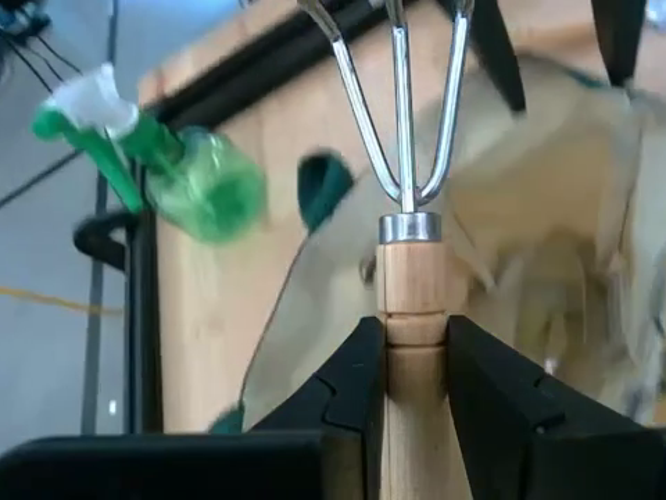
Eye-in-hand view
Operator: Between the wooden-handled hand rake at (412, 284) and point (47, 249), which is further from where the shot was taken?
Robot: point (47, 249)
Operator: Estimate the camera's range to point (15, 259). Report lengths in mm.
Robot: 2269
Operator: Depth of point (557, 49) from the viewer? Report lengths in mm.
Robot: 311
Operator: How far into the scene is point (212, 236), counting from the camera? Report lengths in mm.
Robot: 393
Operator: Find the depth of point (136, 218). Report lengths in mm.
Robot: 437
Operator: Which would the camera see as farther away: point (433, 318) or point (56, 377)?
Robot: point (56, 377)
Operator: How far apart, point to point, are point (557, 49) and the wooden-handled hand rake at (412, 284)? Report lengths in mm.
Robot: 298
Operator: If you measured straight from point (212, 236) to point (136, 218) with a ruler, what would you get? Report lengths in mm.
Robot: 95
